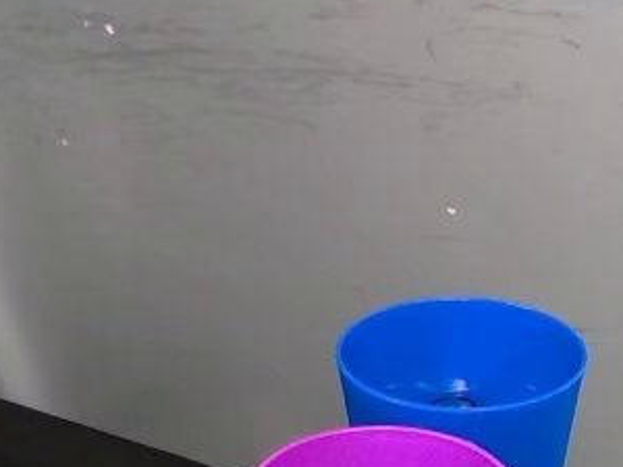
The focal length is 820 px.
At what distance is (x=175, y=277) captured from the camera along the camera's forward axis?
2.706ft

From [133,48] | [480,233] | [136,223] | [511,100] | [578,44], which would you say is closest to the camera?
[578,44]

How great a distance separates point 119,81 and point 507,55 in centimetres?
36.2

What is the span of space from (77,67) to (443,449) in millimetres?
707

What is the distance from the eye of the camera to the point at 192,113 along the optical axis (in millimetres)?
732

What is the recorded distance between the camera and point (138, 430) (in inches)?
38.13

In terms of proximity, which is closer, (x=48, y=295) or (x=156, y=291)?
(x=156, y=291)

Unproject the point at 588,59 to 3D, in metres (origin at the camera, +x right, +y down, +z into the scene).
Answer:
(0.189, -0.119, 0.556)

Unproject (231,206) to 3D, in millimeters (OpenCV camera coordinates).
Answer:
(-73, -24, 752)

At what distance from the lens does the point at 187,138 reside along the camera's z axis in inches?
29.32

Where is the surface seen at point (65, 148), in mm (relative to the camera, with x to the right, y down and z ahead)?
(-247, -85, 825)

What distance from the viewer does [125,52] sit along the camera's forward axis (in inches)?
29.12

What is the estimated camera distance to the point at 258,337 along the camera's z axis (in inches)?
31.67

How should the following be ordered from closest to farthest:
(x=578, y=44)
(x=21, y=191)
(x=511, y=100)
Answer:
(x=578, y=44)
(x=511, y=100)
(x=21, y=191)

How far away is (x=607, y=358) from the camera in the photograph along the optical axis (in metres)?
0.636

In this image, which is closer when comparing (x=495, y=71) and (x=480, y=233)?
(x=495, y=71)

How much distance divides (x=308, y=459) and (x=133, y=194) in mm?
692

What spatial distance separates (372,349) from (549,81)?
15.59 inches

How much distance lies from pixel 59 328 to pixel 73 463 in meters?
0.520

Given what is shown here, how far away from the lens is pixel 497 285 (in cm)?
65.6

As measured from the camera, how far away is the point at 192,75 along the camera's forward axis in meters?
0.716

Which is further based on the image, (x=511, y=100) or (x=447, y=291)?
(x=447, y=291)

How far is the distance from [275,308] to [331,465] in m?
0.639
